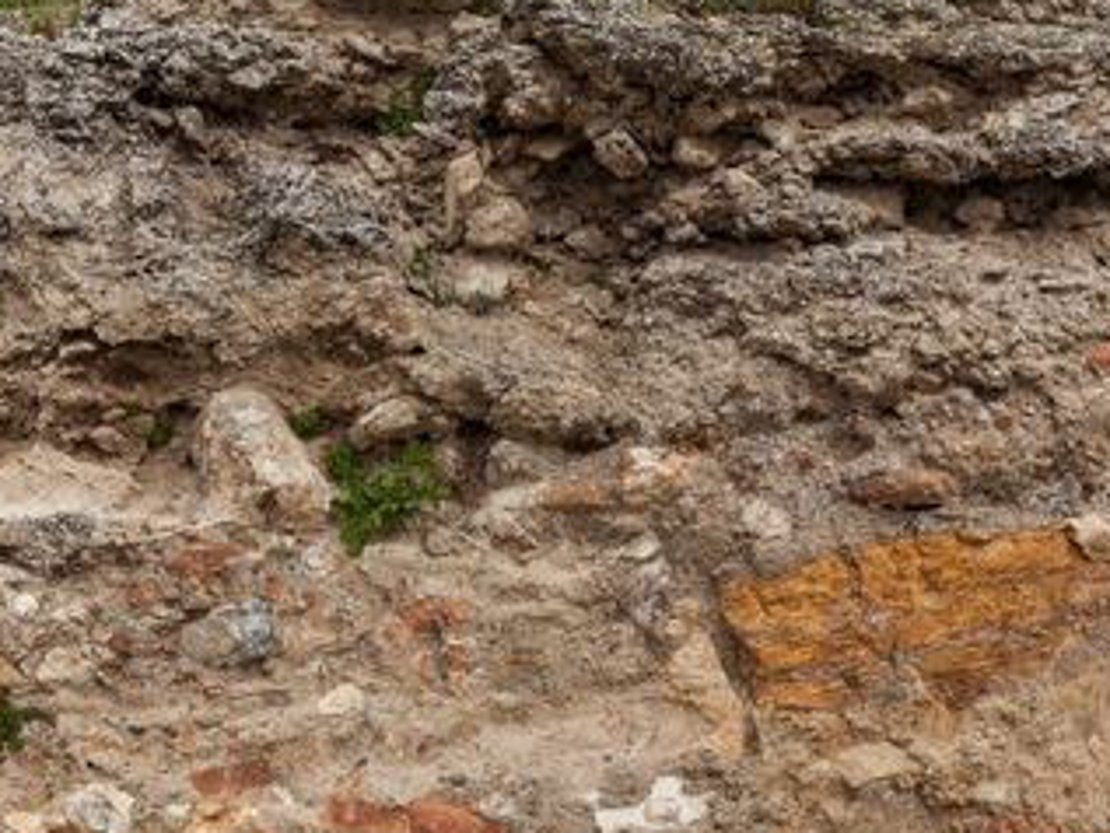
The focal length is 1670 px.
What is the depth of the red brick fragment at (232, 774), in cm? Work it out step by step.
Edges: (193, 786), (273, 769)
True span ≈ 19.0 cm
Apparent span = sqrt((273 - 193)^2 + (786 - 769)^2) = 82 px
Distance from the camera = focal length * true span / apparent span = 1670 * 19.0 / 82 = 387.0 cm
